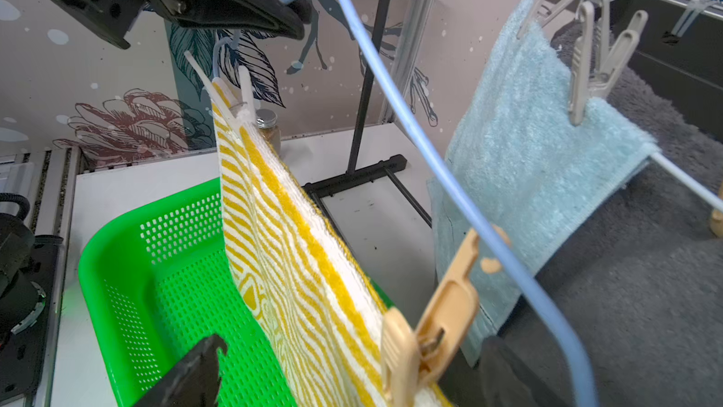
### In the camera's view, shifting the gripper which way, right or left, would narrow the sideways gap to the white clothespin @ x=612, y=58?
Right

### True or false: from the camera, it is false that the tan clothespin @ x=417, y=353 is right of the white clothespin @ x=612, y=58?
True

### Rejecting the object shown lower in the frame, which of the tan clothespin @ x=417, y=353 or the white clothespin @ x=612, y=58 would be chosen?
The white clothespin

### Printing this photo line by line beginning at the top, would the tan clothespin @ x=417, y=353 start printing earlier than the white clothespin @ x=612, y=58?
No

